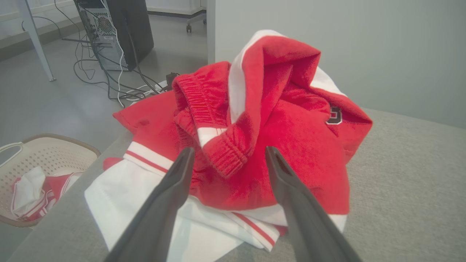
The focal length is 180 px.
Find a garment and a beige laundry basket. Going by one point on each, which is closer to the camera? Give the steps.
Garment: pixel (276, 120), depth ≈ 13.9 cm
Beige laundry basket: pixel (51, 145), depth ≈ 52.4 cm
Depths: 13.9 < 52.4
Answer: garment
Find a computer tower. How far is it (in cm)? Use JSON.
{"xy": [110, 30], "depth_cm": 96.9}
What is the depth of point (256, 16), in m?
0.499
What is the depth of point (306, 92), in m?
0.156
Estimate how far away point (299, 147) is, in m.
0.130
